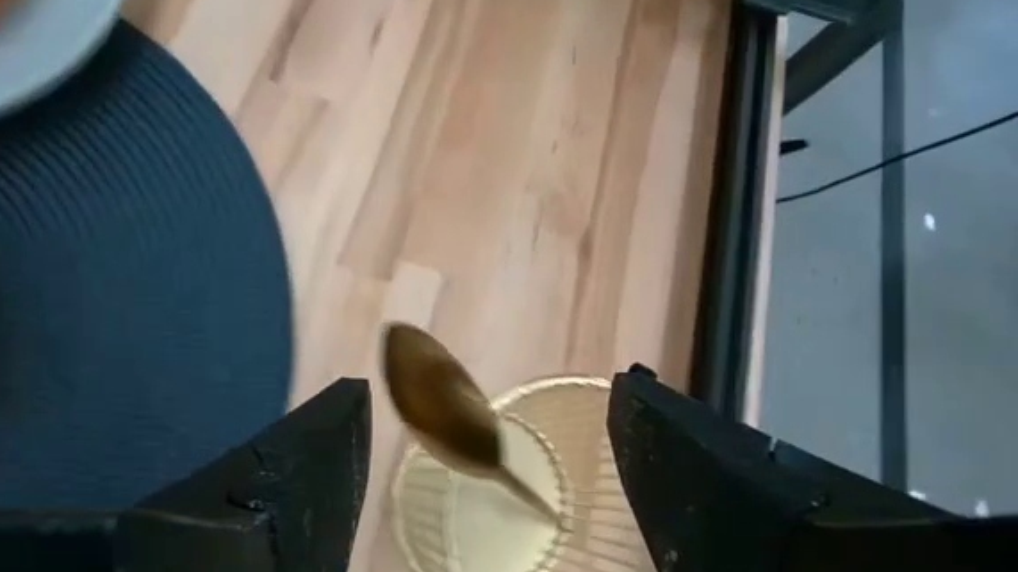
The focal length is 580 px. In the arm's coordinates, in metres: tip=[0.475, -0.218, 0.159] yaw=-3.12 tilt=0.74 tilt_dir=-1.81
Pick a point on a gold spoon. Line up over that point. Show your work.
Gold spoon: at (450, 417)
Going straight down, the gripper lands at: (461, 410)
Gap right in the picture ~ -0.002 m
Gap up in the picture ~ -0.002 m
Picture right, in the arm's axes = (cos(yaw), sin(yaw)) = (cos(-3.12), sin(-3.12)) = (-1.000, -0.022)
Picture up, in the arm's axes = (-sin(yaw), cos(yaw)) = (0.022, -1.000)
Move = gap right * picture right + gap up * picture up = -0.002 * (-1.000, -0.022) + (-0.002) * (0.022, -1.000) = (0.002, 0.002) m
Target = tip + move = (0.475, -0.218) + (0.002, 0.002) = (0.477, -0.216) m
Distance to move = sqrt(0.002**2 + 0.002**2) = 0.003 m
Lined up before the move (within 0.02 m)? 0.003 < 0.02, so yes
